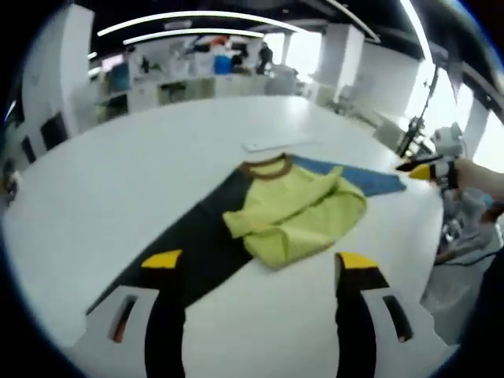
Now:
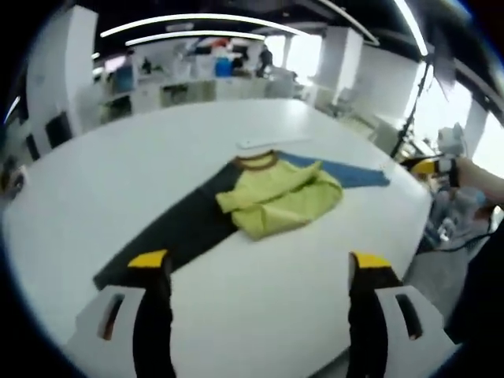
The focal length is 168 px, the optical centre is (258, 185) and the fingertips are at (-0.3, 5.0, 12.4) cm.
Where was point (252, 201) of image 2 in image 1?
[268, 222]
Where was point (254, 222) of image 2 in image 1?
[273, 249]
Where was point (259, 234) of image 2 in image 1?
[279, 263]
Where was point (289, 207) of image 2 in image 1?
[310, 226]
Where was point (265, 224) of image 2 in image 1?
[287, 252]
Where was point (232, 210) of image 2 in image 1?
[244, 234]
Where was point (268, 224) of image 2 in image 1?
[291, 250]
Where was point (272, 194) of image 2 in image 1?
[290, 211]
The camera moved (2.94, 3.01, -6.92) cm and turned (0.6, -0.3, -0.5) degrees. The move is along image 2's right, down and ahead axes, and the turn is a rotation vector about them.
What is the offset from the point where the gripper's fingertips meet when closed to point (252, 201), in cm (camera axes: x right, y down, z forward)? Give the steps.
Match in image 1: (268, 222)
Lens distortion: small
With the camera's turn undone = (268, 222) rotated by (-0.6, 0.3, 0.5) degrees = (269, 224)
Shift in y = 224 − 201 = 23 px
Pixels from centre = 224 − 185 = 39 px
Depth = (focal length × move down − pixels from centre × move ahead) ÷ shift = (168 × 3.01 − 39 × (-6.92)) ÷ 23 = (505.68 − (-269.88)) ÷ 23 = 775.56 ÷ 23 = 33.7 cm
Right of the camera ≈ -1.1 cm
Down from the camera ≈ 3.4 cm
Offset = (right, down, depth) − fingertips = (-1.1, 3.4, 33.7) − (-0.3, 5.0, 12.4) = (-0.8, -1.6, 21.3) cm
Between the fingers? no
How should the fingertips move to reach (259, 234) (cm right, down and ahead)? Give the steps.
Match in image 1: (279, 263)
Lens distortion: too large to triangulate
Depth ≈ 29.9 cm
Right of the camera ≈ 0.3 cm
Down from the camera ≈ 9.0 cm
Offset = (right, down, depth) − fingertips = (0.3, 9.0, 29.9) − (-0.3, 5.0, 12.4) = (0.6, 4.0, 17.5) cm
Between the fingers? no
